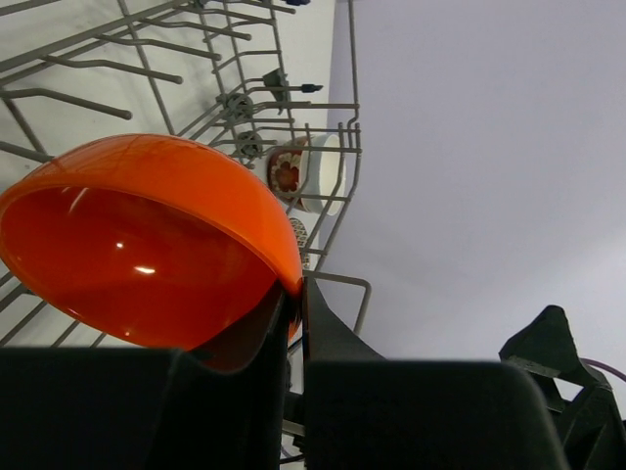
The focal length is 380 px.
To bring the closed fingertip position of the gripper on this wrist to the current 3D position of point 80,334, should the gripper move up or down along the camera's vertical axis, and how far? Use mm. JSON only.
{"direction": "down", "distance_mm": 59}

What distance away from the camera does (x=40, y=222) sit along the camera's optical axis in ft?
0.462

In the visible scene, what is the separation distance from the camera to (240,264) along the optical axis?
18.2 cm

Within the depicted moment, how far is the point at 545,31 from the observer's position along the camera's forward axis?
27.16 inches

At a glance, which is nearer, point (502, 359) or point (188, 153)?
point (188, 153)

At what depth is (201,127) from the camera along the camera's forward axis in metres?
0.367

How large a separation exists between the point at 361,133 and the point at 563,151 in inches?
15.02

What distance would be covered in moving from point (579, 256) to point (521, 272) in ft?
0.333

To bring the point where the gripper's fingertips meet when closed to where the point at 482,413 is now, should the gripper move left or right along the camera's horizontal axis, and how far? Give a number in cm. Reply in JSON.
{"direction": "right", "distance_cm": 2.0}

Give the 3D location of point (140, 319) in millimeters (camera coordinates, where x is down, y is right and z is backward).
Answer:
(39, -80, -179)

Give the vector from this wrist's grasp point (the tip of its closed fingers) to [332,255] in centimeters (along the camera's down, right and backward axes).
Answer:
(2.2, 5.2, -70.9)

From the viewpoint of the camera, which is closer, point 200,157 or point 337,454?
point 337,454

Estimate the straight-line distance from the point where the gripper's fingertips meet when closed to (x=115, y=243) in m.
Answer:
0.087

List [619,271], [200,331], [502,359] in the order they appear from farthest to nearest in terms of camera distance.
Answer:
[619,271] > [502,359] > [200,331]

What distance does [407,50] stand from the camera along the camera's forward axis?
770 mm

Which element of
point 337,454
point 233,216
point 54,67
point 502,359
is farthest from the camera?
point 502,359

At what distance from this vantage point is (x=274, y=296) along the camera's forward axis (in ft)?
0.386

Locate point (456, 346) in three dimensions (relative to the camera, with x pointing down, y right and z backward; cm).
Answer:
(22.4, 29.9, -78.8)

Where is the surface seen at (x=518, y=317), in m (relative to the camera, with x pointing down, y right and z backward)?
(0.157, 0.406, -0.744)

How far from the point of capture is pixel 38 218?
13.9cm

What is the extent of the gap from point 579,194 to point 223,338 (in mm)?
801

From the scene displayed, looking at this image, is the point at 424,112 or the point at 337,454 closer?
the point at 337,454

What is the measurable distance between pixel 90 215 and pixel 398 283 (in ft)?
2.366

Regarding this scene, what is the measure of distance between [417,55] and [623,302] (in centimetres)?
60.3

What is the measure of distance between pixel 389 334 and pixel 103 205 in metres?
0.753

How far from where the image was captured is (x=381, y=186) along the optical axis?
809 millimetres

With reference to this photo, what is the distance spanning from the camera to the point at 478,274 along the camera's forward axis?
761 millimetres
